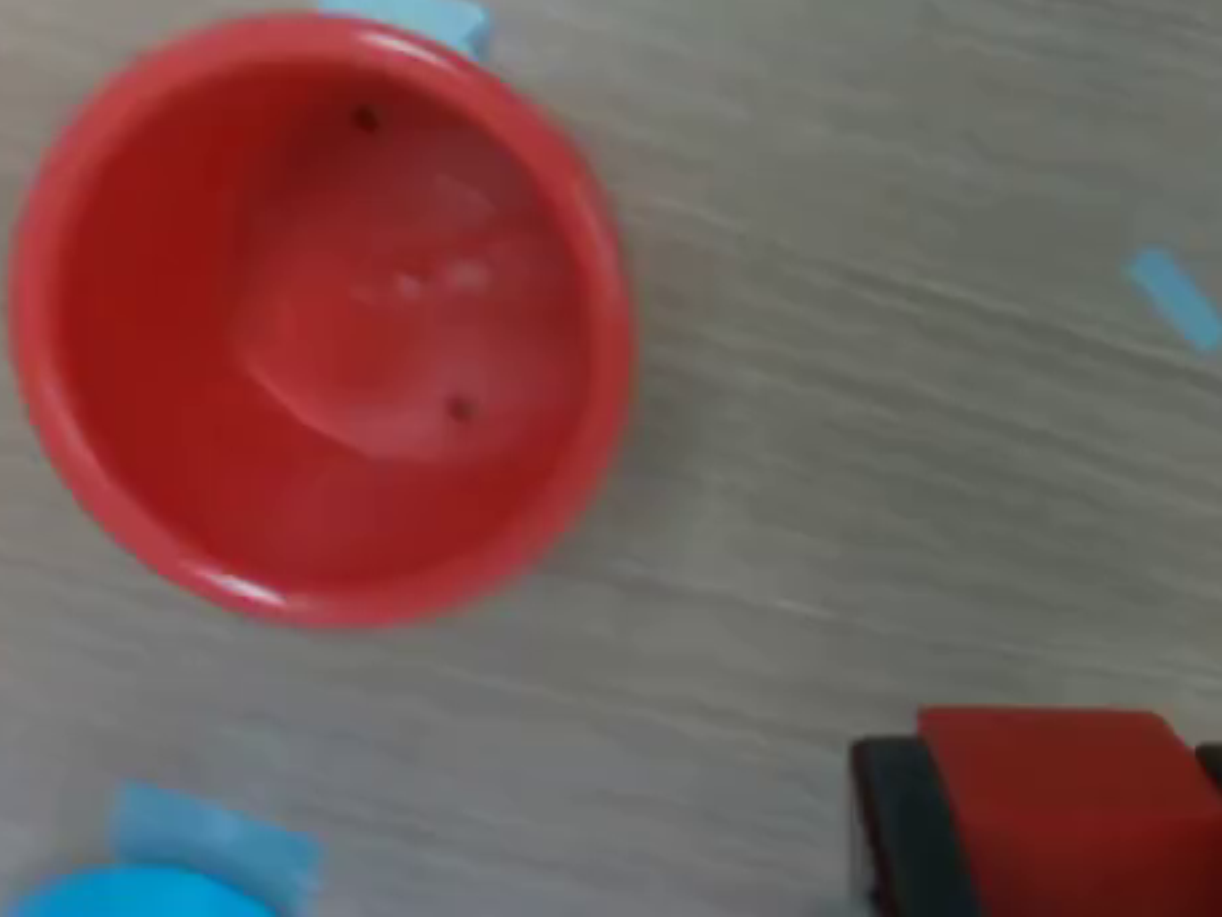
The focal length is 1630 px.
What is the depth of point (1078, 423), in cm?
32.6
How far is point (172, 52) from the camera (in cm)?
24.6
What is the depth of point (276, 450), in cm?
30.7
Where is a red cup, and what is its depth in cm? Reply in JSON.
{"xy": [322, 322], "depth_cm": 32.0}
